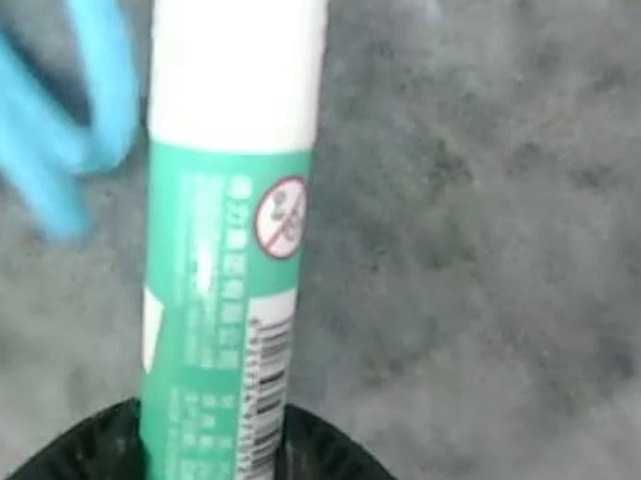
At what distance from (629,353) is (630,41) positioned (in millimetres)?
51

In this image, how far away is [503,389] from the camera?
5.65 inches

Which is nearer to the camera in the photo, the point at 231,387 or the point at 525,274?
the point at 231,387

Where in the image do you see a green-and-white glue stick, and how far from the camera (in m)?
(225, 230), 0.102 m

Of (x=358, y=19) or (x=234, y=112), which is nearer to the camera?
(x=234, y=112)

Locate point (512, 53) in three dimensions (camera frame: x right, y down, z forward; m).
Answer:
(0.029, -0.028, 0.130)

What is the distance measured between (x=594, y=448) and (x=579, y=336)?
2.1 cm

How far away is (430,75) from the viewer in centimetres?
13.0

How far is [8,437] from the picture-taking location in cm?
14.1

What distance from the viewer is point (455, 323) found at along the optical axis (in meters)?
0.140

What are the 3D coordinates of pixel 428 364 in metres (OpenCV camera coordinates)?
(0.018, 0.021, 0.142)

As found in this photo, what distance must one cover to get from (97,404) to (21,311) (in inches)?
0.83

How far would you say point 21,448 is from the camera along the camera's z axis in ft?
0.465

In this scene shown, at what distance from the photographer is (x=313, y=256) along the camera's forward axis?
5.36 inches

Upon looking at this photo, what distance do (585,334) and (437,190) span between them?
0.036 meters

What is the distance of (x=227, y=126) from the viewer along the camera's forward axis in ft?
0.325

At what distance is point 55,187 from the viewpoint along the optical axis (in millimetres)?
120

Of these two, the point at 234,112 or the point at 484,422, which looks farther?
the point at 484,422
